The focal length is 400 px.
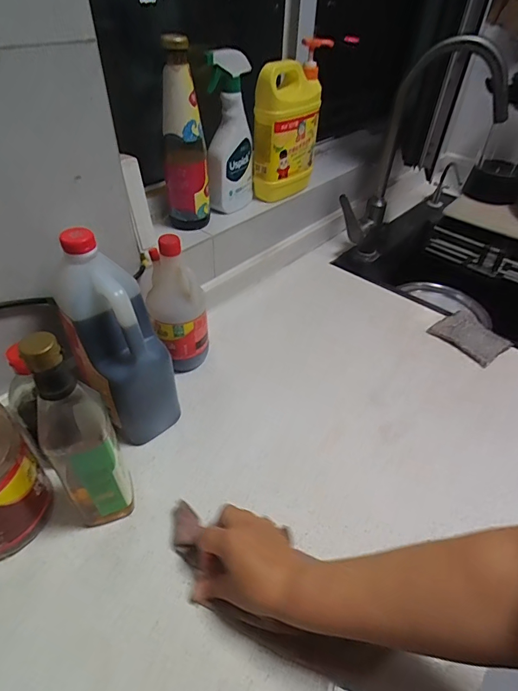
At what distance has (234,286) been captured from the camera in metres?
0.817

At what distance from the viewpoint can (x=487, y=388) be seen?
693mm

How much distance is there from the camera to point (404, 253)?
3.712 feet

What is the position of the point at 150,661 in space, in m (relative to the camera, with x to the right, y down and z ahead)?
(-0.104, 0.303, 0.388)

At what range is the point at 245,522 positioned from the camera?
1.413 ft

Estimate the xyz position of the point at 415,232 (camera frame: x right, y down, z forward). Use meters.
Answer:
(0.433, -0.312, 1.116)

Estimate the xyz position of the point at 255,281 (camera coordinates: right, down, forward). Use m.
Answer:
(-0.008, -0.136, 0.865)

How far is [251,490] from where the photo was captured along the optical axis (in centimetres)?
52.6

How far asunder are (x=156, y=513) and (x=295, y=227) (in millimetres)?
687

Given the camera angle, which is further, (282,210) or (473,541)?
(282,210)

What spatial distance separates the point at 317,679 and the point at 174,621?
14.9cm

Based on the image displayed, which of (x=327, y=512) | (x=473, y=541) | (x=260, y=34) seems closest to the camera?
(x=473, y=541)

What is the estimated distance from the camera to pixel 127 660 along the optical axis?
1.268 ft

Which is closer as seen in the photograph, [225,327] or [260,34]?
[225,327]

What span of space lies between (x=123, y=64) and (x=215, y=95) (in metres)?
0.149

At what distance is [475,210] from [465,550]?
3.674ft

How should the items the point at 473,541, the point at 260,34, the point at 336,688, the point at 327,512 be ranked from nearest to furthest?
the point at 473,541, the point at 336,688, the point at 327,512, the point at 260,34

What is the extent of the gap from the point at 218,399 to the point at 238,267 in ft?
1.052

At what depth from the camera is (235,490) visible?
1.720 feet

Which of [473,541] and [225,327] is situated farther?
[225,327]

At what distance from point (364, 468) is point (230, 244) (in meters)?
0.494

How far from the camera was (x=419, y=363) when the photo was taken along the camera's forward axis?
0.734 metres

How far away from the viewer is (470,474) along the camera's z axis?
56.8 cm
